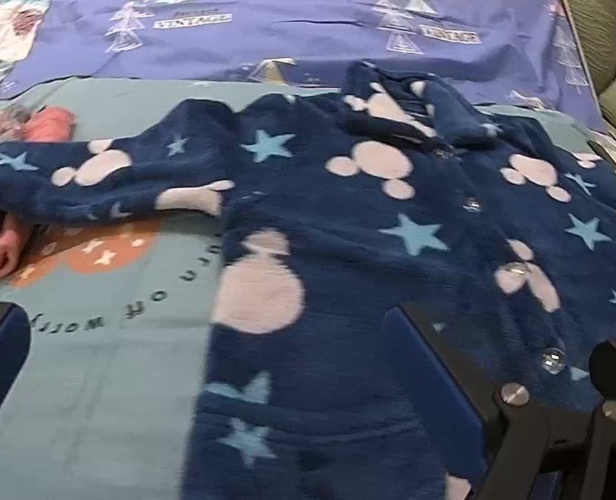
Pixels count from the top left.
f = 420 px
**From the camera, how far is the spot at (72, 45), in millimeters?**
Around 716 mm

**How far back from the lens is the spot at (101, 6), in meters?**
Around 0.779 m

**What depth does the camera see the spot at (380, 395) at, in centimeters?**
Around 21.2 cm

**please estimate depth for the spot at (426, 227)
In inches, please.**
Around 12.9 in

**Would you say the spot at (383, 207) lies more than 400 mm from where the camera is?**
No

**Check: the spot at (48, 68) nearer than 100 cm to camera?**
Yes

